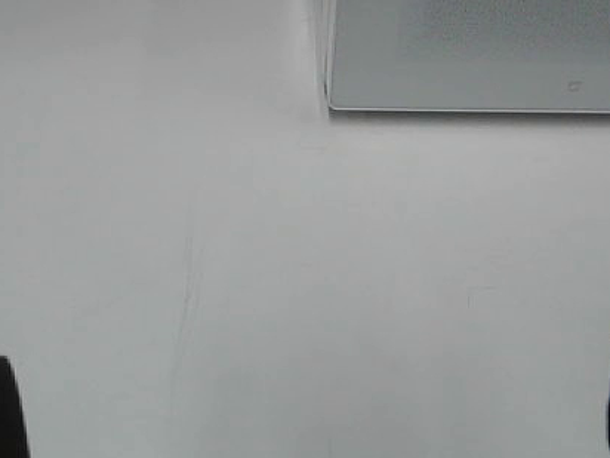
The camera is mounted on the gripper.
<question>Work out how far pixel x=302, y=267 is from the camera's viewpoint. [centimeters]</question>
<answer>Roughly 44.9 centimeters</answer>
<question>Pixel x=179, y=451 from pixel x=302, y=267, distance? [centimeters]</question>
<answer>Roughly 13.1 centimeters</answer>
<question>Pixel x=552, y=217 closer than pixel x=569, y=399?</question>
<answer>No</answer>
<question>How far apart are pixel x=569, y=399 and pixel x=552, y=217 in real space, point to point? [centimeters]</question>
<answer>Roughly 13.0 centimeters</answer>
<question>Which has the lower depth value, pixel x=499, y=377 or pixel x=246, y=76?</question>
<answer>Pixel x=499, y=377</answer>
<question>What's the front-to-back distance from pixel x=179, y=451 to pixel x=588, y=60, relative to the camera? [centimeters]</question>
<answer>Roughly 12.0 centimeters</answer>
